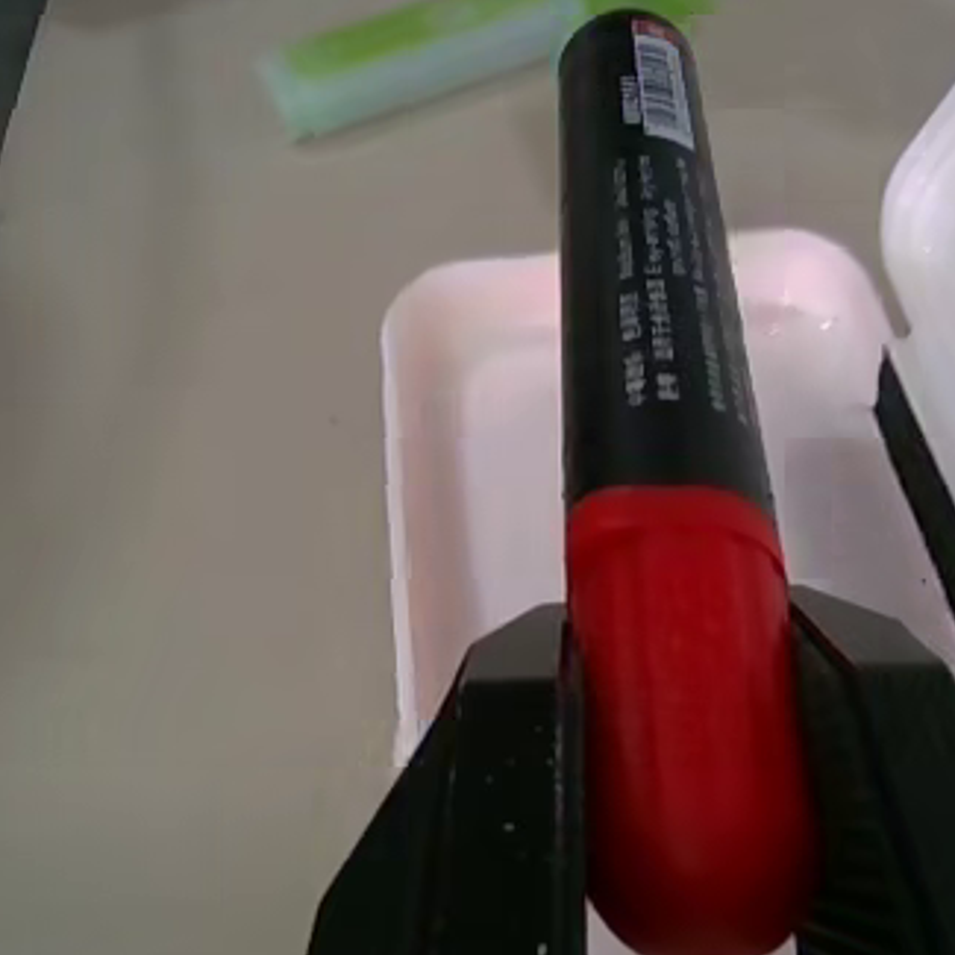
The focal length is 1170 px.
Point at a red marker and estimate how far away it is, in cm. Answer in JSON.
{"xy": [703, 838], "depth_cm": 7.7}
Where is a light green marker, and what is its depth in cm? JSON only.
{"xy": [398, 60], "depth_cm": 27.2}
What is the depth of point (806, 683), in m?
0.09
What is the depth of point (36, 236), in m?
0.26
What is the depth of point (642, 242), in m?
0.12
